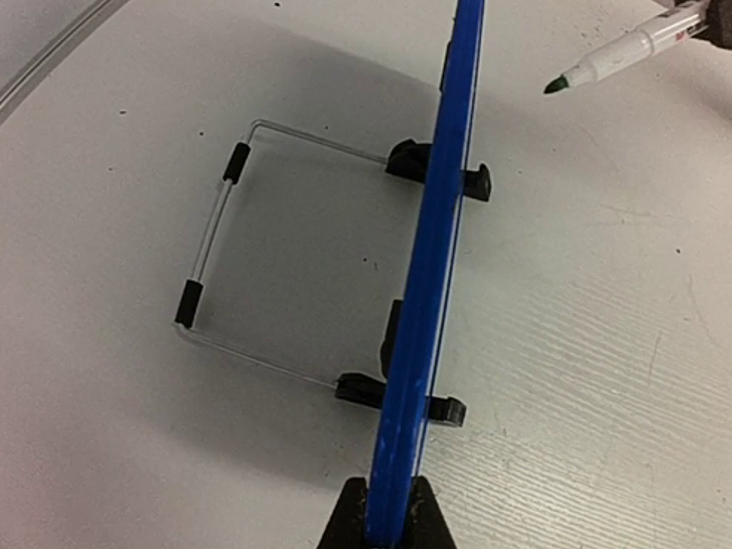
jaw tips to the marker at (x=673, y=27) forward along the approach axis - 7.4 cm.
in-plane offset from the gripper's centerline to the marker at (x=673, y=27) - 8.1 cm right; 8.9 cm up.
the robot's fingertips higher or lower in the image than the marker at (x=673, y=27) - Lower.
